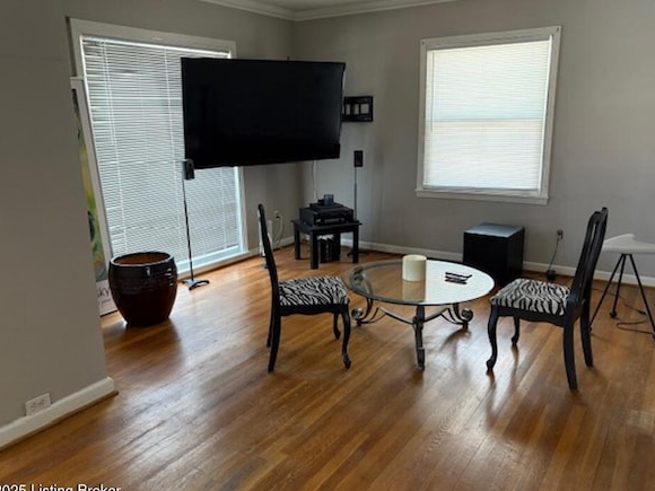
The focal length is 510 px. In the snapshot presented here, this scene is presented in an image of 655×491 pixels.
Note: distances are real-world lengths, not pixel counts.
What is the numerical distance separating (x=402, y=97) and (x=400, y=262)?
2.21 meters

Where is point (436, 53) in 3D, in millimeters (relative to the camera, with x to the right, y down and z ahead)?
(1061, -1868, 4965)

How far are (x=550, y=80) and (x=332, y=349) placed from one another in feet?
10.0

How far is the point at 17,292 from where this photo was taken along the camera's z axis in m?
2.39

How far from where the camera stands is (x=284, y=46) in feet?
18.7

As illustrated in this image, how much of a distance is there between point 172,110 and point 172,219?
3.25 feet

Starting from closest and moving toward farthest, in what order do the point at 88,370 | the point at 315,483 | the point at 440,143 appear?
the point at 315,483 → the point at 88,370 → the point at 440,143

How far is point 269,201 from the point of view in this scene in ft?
19.0

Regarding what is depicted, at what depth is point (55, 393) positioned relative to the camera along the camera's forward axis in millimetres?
2591

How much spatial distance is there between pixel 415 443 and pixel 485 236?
8.25 feet

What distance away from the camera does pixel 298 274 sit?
4.97 m

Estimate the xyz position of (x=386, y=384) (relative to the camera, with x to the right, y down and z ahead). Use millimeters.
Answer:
(334, 780, 2880)

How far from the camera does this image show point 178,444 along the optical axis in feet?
7.85

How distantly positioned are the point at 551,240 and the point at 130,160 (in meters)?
3.81

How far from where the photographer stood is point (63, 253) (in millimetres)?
2544

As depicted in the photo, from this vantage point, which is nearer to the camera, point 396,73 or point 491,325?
point 491,325

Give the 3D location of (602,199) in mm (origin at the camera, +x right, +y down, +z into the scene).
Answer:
(2400, -404, 4422)

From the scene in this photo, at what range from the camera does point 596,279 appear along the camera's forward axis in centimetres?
454

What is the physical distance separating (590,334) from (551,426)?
99cm

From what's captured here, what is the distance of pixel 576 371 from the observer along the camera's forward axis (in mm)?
2947

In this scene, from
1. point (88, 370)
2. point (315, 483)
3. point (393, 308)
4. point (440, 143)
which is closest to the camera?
point (315, 483)

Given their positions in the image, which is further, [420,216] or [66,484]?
[420,216]

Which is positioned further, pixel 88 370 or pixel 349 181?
pixel 349 181
